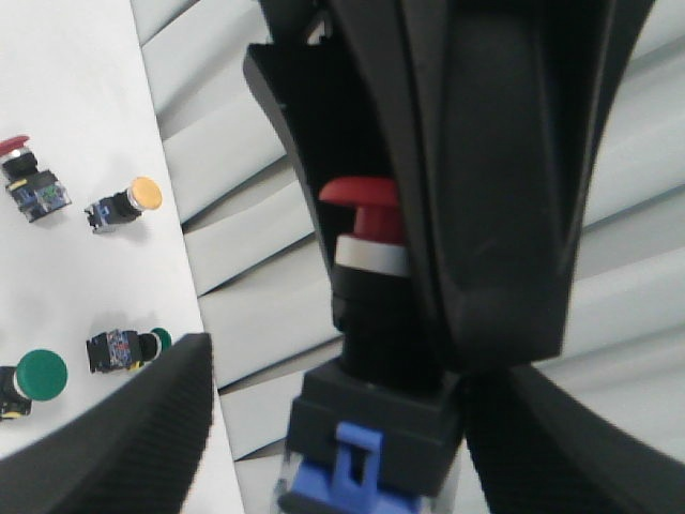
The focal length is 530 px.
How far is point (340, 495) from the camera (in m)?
0.095
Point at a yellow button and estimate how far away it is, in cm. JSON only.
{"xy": [146, 192], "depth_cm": 57.1}
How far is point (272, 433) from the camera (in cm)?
61.8
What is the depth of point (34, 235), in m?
0.525
